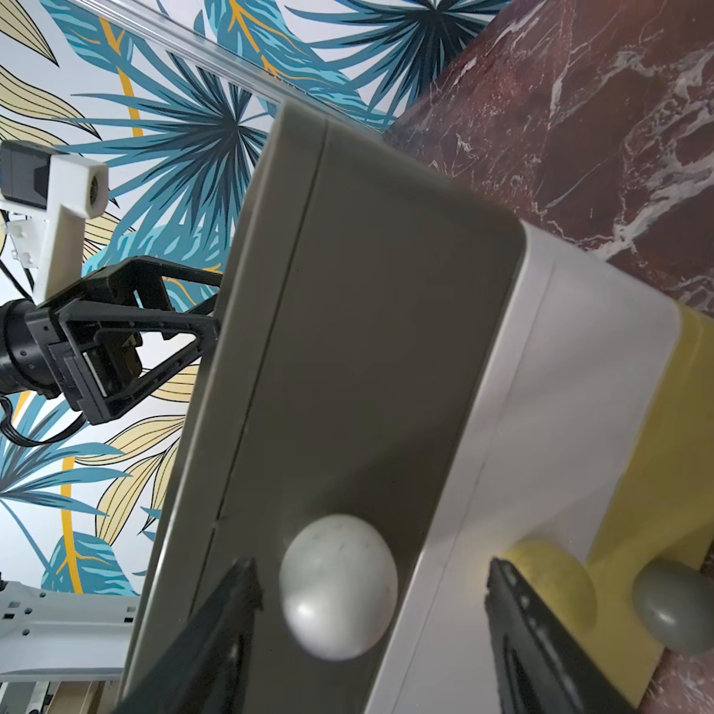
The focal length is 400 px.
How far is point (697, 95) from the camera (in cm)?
22.9
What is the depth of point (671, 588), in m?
0.149
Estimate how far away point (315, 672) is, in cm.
11.8
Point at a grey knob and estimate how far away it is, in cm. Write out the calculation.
Location: (678, 603)
Endpoints: (651, 633), (708, 580)
Apparent size = sqrt((708 - 651)^2 + (633 - 580)^2) = 78 px
Physical size: about 2.8 cm
Distance from the camera = focal length * physical size / apparent size = 400 * 2.8 / 78 = 14.4 cm
